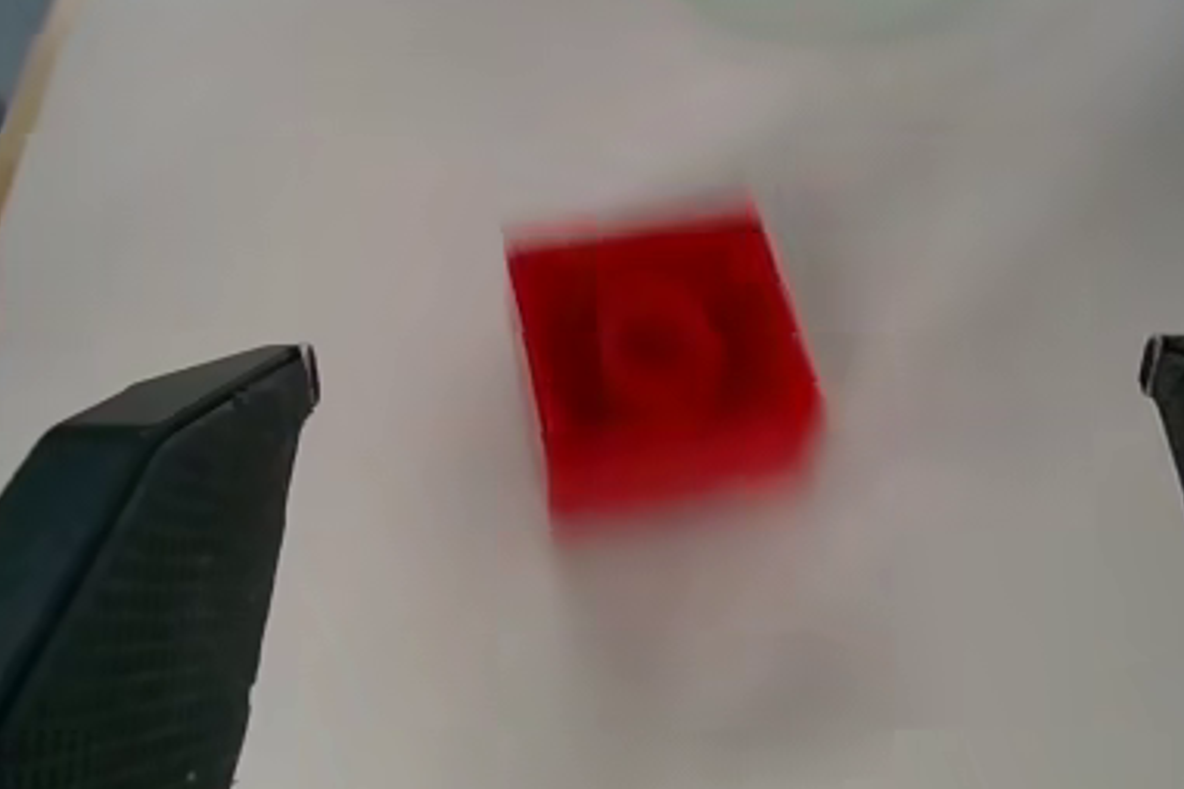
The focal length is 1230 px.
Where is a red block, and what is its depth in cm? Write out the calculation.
Location: (666, 352)
Endpoints: (532, 385), (799, 340)
Size in the image = √((799 - 532)² + (385 - 340)²) = 271 px
Physical size ≈ 3.2 cm
Distance from the camera = focal length × physical size / size in the image = 1230 × 3.2 / 271 = 14.5 cm
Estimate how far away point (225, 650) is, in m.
0.081
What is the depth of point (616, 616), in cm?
14.9
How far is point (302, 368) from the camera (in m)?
0.098
